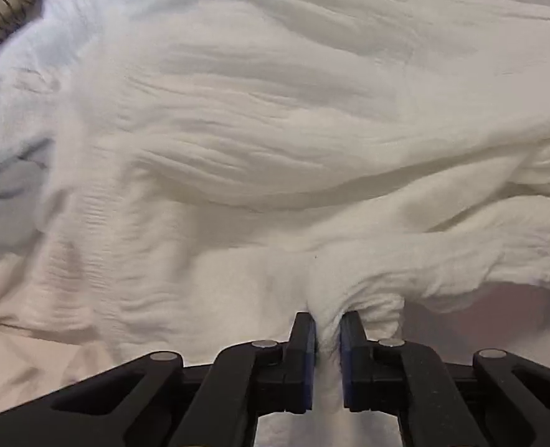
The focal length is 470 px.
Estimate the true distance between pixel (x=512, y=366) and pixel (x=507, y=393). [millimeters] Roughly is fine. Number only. 15
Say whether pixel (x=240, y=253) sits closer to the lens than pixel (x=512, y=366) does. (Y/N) N.
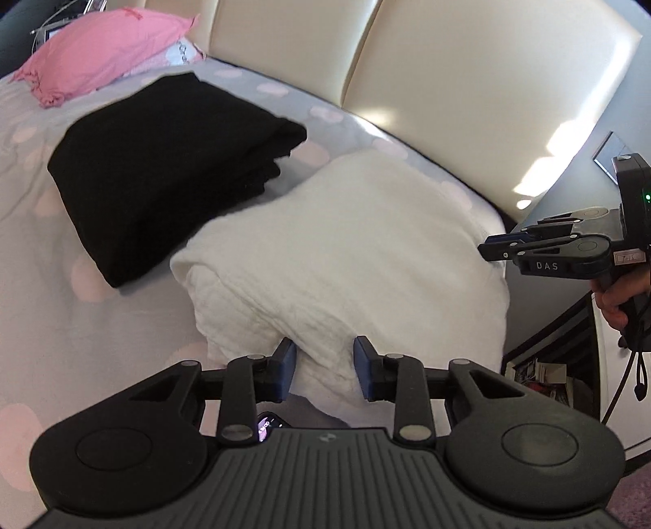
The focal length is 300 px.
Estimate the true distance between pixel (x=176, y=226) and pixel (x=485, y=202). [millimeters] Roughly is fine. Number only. 551
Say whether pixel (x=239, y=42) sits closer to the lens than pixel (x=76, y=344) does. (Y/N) N.
